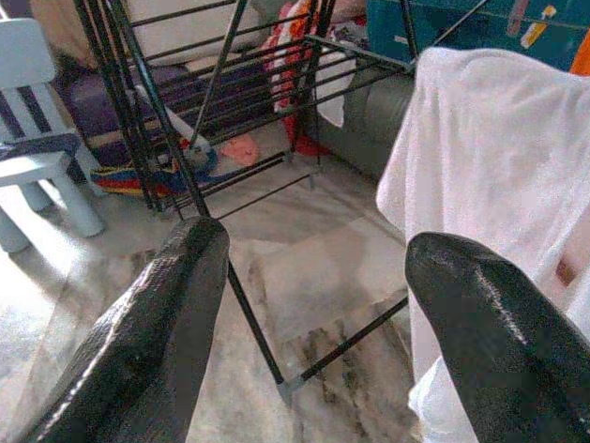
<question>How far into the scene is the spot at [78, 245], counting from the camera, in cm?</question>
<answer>125.8 centimetres.</answer>
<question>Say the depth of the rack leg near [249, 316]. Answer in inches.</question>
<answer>28.6 inches.</answer>
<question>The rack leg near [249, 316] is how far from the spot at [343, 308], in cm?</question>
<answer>33.7 centimetres.</answer>
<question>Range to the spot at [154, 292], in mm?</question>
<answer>66 millimetres.</answer>
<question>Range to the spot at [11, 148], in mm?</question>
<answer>1236 millimetres.</answer>
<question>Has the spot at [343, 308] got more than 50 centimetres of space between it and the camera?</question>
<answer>Yes.</answer>
